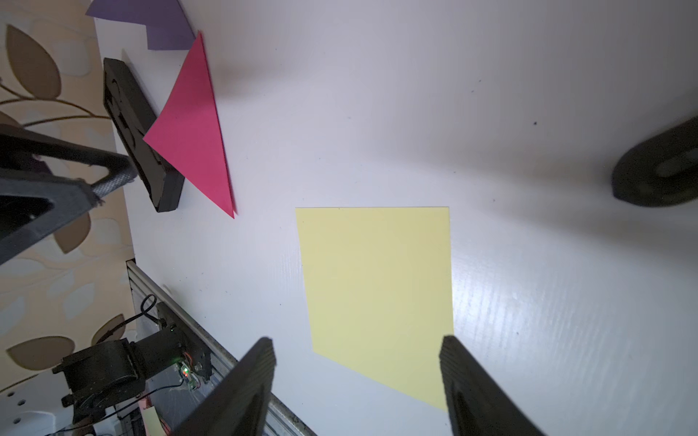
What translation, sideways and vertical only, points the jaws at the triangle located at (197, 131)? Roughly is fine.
0.18 metres left and 0.04 metres up should do it.
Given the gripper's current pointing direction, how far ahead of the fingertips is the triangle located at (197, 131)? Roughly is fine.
It's 0.23 metres.
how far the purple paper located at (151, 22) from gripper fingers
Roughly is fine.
0.41 metres away.
